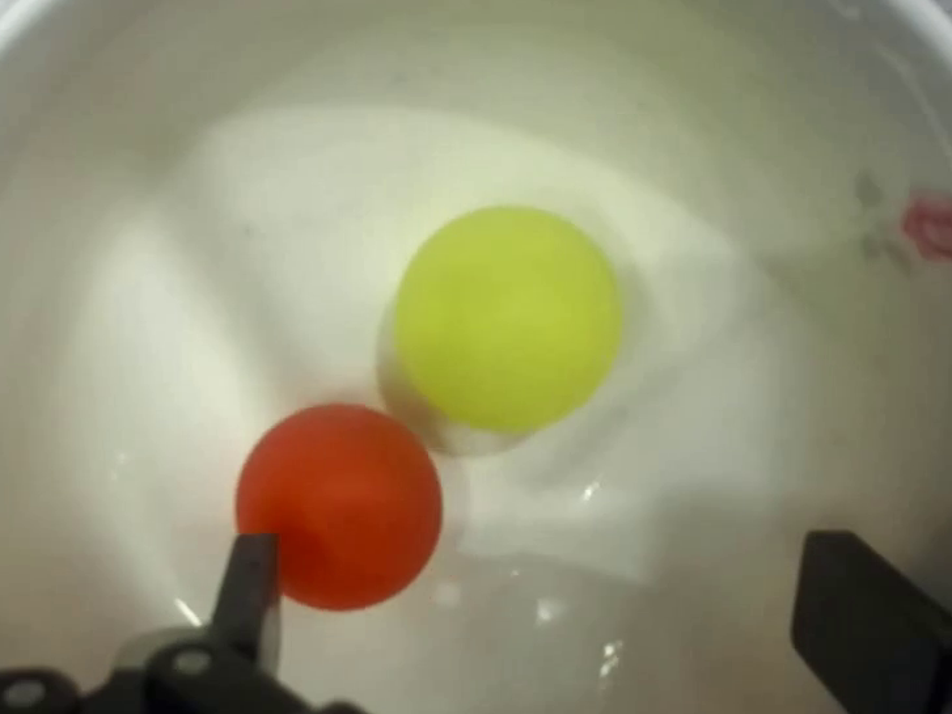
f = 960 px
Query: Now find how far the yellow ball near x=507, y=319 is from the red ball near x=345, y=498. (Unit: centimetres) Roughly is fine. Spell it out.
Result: four centimetres
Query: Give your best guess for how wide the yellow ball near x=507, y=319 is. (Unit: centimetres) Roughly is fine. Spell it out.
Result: four centimetres
